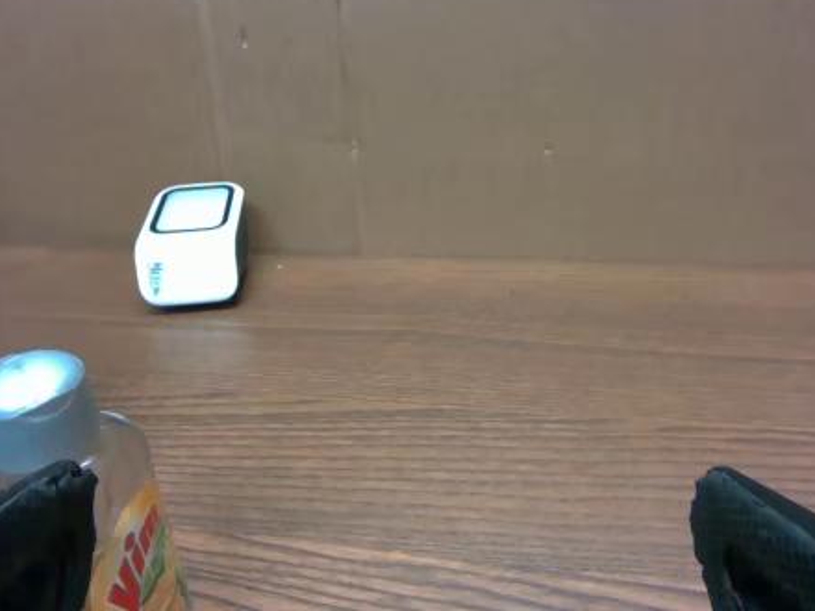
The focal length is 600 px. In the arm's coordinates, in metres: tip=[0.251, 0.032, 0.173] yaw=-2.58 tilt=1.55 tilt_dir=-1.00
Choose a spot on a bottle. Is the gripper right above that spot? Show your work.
Bottle: pixel (37, 419)
Spot straight below the gripper: below the picture
Offset right in the picture ≈ -0.105 m
Offset up in the picture ≈ 0.062 m
Picture right, in the arm's axes = (cos(yaw), sin(yaw)) = (cos(-2.58), sin(-2.58)) = (-0.846, -0.533)
Picture up, in the arm's axes = (-sin(yaw), cos(yaw)) = (0.533, -0.846)
Move = offset right × picture right + offset up × picture up = -0.105 × (-0.846, -0.533) + 0.062 × (0.533, -0.846) = (0.122, 0.004) m
New position = tip + move = (0.251, 0.032) + (0.122, 0.004) = (0.373, 0.036) m
Length of the move = √(0.122² + 0.004²) = 0.122 m
Lined up (within 0.02 m)? 0.122 ≥ 0.02, so no
